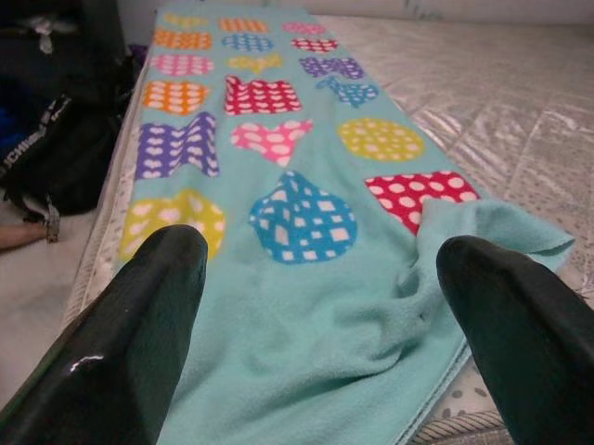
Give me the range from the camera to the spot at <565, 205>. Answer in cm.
49.0 centimetres
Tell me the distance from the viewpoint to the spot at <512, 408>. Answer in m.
0.072 metres
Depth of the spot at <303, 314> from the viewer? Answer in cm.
30.4 centimetres
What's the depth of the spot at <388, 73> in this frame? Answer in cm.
85.8 centimetres
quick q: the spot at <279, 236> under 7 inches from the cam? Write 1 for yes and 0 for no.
0
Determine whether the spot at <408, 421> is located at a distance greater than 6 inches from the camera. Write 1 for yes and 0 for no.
1
